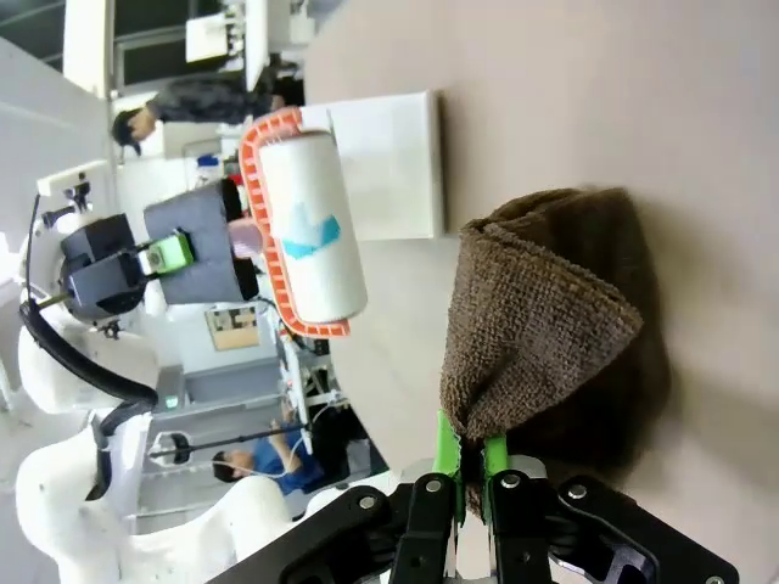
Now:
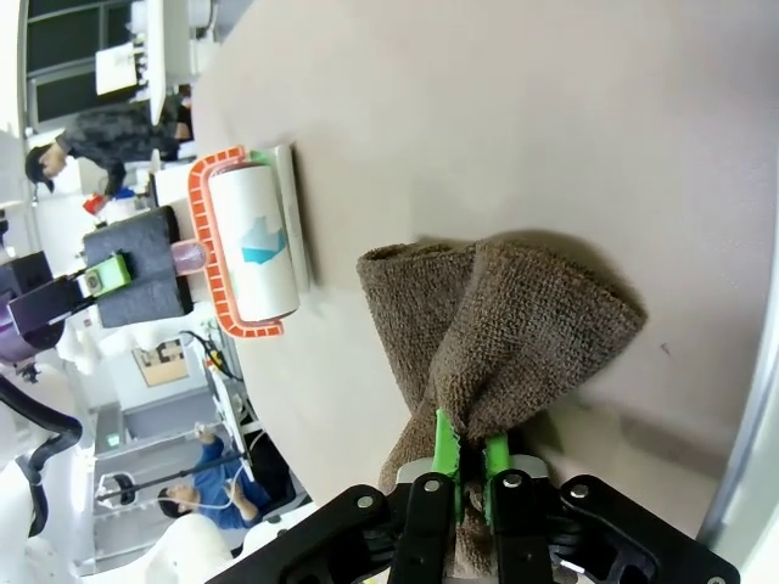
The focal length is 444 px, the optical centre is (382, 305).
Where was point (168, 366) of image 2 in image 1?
[240, 333]
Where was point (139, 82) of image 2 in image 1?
[229, 52]
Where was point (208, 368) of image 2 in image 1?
[281, 337]
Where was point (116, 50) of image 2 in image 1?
[207, 19]
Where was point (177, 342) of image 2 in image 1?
[251, 309]
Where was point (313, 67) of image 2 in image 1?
[473, 15]
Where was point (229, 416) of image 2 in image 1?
[296, 387]
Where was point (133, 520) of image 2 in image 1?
[181, 481]
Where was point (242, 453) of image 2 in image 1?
[305, 424]
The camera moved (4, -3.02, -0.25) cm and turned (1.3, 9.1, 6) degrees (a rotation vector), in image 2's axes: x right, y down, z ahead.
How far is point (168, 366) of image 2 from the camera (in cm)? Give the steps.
Match in image 1: (240, 333)
Lens distortion: too large to triangulate
Estimated depth: about 271.4 cm
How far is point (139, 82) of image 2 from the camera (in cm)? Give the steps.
Match in image 1: (229, 52)
Lens distortion: too large to triangulate
Estimated depth: about 344.4 cm
